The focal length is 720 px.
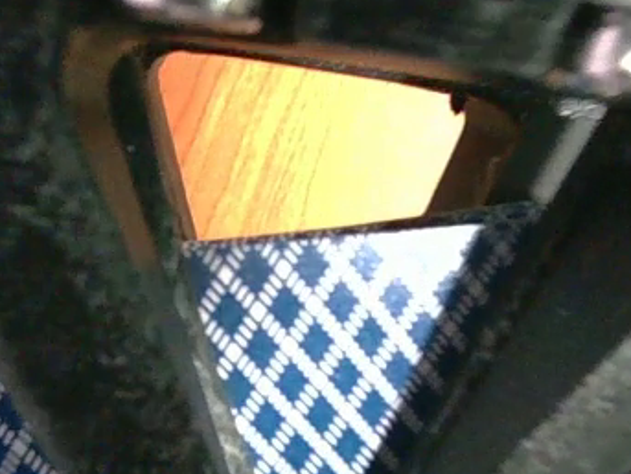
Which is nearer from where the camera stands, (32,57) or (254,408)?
(32,57)

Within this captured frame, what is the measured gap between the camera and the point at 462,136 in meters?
0.09

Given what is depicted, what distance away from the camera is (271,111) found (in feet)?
0.70

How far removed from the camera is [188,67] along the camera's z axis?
21.1 cm

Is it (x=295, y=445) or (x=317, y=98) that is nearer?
(x=295, y=445)

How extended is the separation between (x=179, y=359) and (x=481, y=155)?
48 millimetres

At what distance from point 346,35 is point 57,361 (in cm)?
2.4

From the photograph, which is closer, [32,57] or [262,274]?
[32,57]

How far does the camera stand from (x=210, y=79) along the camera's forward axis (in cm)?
21.1

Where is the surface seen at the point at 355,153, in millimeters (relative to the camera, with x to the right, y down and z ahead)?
(12, -25, 213)

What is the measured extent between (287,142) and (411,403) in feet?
0.52

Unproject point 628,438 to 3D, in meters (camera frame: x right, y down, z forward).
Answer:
(0.021, 0.014, 0.048)

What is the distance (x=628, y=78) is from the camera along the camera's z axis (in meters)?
0.04

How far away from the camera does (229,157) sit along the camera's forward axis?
21.1 centimetres

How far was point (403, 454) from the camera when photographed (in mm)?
61

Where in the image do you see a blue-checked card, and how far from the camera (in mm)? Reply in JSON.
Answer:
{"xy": [315, 368], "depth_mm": 57}

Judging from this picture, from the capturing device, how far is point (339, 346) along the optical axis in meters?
0.06
